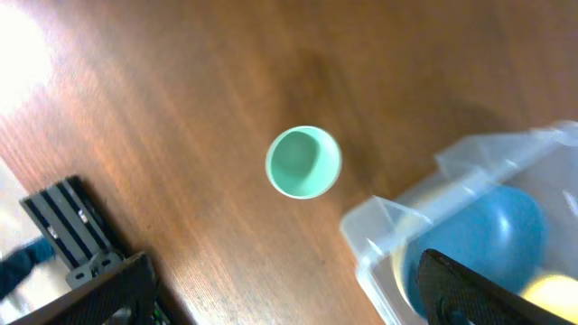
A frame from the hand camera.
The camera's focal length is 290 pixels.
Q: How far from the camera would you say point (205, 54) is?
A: Estimated at 14.0 inches.
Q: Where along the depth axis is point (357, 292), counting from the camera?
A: That's 17.2 inches.
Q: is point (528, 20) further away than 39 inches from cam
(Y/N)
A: N
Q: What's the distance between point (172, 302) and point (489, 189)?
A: They're about 17.6 inches apart.
